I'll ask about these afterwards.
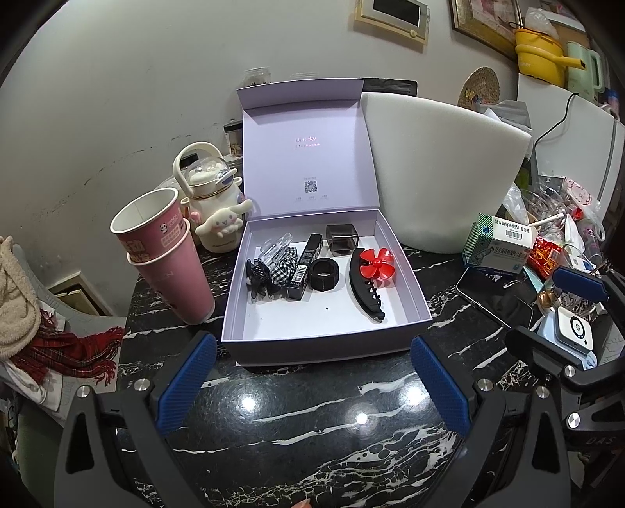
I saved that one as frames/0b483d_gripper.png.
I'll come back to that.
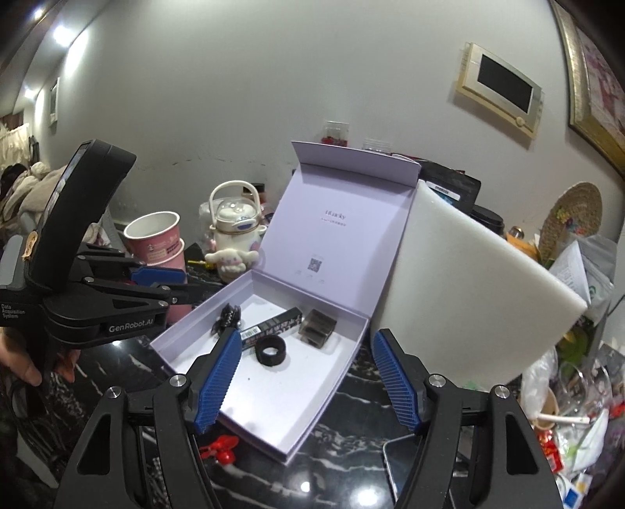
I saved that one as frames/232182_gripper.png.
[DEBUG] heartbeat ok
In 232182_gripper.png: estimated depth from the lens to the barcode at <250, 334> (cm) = 33.3
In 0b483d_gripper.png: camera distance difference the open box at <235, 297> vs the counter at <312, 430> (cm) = 8.2
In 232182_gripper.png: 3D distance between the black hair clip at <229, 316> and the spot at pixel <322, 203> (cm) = 23.9
